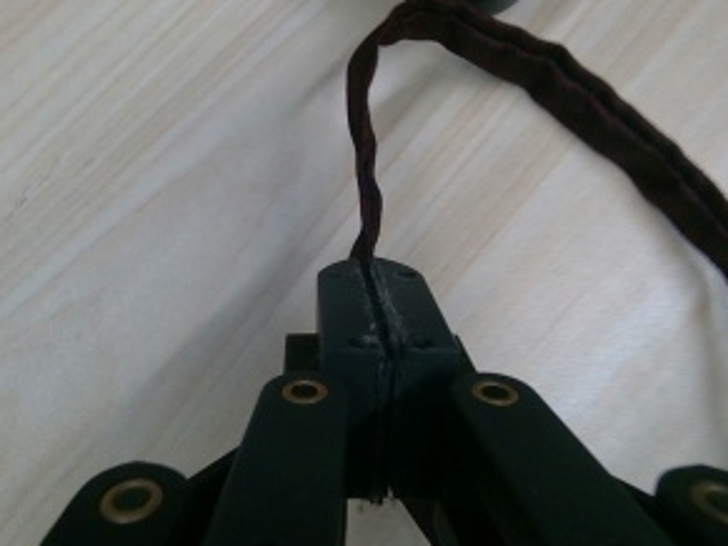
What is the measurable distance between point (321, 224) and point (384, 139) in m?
0.03

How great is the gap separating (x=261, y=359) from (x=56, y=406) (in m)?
0.05

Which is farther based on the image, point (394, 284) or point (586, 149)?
point (586, 149)

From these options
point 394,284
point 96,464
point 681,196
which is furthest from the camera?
point 681,196

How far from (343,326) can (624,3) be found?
12.8 cm

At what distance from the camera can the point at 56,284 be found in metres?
0.13

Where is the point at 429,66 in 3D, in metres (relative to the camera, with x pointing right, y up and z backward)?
(0.017, 0.055, -0.146)

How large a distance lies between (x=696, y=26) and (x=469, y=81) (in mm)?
64

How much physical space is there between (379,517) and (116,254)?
0.295ft

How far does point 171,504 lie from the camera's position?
0.182ft

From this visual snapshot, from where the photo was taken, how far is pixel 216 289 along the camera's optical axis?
13.2cm

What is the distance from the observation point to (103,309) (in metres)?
0.13

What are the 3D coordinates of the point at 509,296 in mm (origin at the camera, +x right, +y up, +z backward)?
(35, -6, -137)

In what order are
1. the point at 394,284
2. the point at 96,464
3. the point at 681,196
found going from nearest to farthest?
the point at 394,284 → the point at 96,464 → the point at 681,196

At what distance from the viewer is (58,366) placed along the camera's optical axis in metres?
0.13

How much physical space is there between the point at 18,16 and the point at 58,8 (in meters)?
0.01

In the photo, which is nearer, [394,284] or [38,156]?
[394,284]

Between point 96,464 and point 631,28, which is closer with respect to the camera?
point 96,464

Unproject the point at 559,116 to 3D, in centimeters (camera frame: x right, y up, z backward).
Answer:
(5.1, 4.1, -14.6)

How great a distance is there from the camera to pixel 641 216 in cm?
14.3

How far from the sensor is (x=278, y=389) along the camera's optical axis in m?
0.07

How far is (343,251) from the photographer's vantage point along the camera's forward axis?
13.6cm

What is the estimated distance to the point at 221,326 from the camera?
5.16 inches
